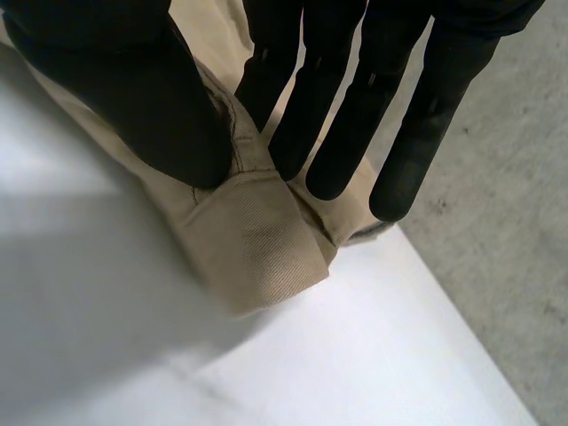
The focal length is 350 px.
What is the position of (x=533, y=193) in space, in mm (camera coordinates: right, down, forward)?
(357, -23, 489)

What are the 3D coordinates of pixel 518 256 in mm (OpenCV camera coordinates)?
(343, 66, 499)

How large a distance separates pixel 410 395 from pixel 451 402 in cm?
8.0

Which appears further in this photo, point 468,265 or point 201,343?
point 468,265

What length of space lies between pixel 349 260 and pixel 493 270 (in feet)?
0.853

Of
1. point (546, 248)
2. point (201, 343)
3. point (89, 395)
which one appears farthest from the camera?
point (546, 248)

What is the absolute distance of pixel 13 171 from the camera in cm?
21.5

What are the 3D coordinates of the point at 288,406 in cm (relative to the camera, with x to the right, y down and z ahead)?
(0.6, 14.0, 24.7)

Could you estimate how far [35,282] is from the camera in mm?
191

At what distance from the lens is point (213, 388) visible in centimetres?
22.1

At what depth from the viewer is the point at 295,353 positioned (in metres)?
0.280

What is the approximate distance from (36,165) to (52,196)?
0.024m

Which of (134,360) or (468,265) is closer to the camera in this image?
(134,360)

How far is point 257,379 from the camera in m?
0.245

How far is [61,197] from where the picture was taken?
0.739ft

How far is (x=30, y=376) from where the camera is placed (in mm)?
168

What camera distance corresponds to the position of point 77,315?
0.196 meters

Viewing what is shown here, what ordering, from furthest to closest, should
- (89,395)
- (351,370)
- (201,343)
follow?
(351,370), (201,343), (89,395)

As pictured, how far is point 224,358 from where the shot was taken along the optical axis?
9.40 inches

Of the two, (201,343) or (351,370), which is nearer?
(201,343)

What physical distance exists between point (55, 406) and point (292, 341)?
168 mm

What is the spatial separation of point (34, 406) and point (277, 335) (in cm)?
16.3
